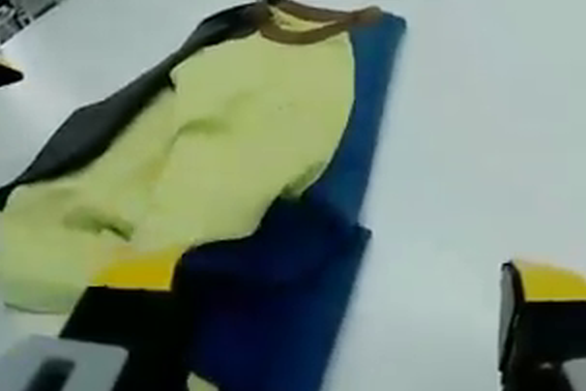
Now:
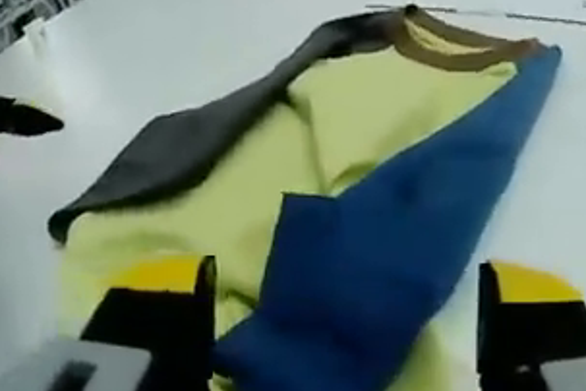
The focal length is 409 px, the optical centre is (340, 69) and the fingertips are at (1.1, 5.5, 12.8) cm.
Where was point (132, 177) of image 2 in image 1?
[53, 155]
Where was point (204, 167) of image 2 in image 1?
[103, 141]
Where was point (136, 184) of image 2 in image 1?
[55, 159]
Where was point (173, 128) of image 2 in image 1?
[86, 115]
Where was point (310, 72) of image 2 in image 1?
[189, 59]
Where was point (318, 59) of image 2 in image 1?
[198, 47]
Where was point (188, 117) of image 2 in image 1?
[98, 105]
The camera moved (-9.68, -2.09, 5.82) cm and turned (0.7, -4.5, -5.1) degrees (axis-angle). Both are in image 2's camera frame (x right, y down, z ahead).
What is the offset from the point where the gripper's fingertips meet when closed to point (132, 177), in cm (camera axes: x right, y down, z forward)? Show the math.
Same point in image 1: (53, 155)
Lens distortion: noticeable, but triangulation still works here
Without the rotation = (53, 155) rotated by (-0.7, 4.5, 5.1) degrees = (92, 133)
Parallax in y = 133 - 177 = -44 px
Pixels from centre = 133 - 69 = 64 px
Depth = (focal length * move down - pixels from centre * move ahead) / parallax = (409 * (-2.09) - 64 * 5.82) / (-44) = (-854.81 - 372.48) / (-44) = -1227.29 / (-44) = 27.9 cm
Right of the camera ~ -16.1 cm
Down from the camera ~ 8.3 cm
Offset = (right, down, depth) - fingertips = (-16.1, 8.3, 27.9) - (1.1, 5.5, 12.8) = (-17.2, 2.8, 15.1) cm
Would closing now pinch that exact spot? no
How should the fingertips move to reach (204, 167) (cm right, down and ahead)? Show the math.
Same point in image 1: (103, 141)
Lens distortion: too large to triangulate
Depth by eye ~ 28.3 cm
Right of the camera ~ -10.1 cm
Down from the camera ~ 7.2 cm
Offset = (right, down, depth) - fingertips = (-10.1, 7.2, 28.3) - (1.1, 5.5, 12.8) = (-11.2, 1.7, 15.5) cm
Would closing now pinch that exact spot? no
